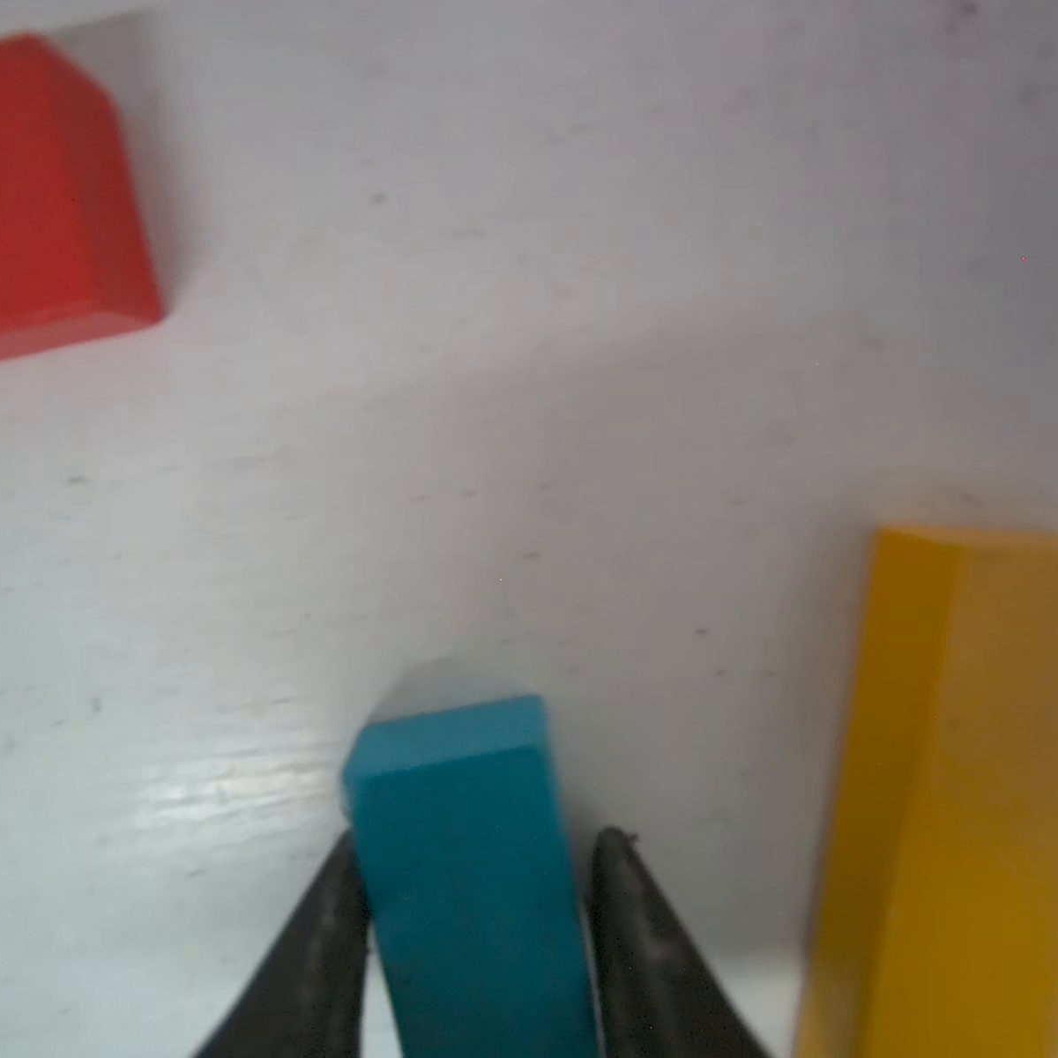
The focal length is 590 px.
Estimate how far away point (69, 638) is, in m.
0.09
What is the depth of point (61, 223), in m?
0.07
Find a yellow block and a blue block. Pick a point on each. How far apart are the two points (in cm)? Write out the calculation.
Yellow block: pixel (1009, 622), depth ~ 7.2 cm
Blue block: pixel (463, 857), depth ~ 7.7 cm
Gap in the image plane ~ 7.3 cm
Depth gap = 7.7 - 7.2 = 0.5 cm
Straight-line distance = sqrt(gap in the image plane**2 + depth gap**2) = sqrt(7.3**2 + 0.5**2) = 7.3 cm
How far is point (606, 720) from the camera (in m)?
0.09
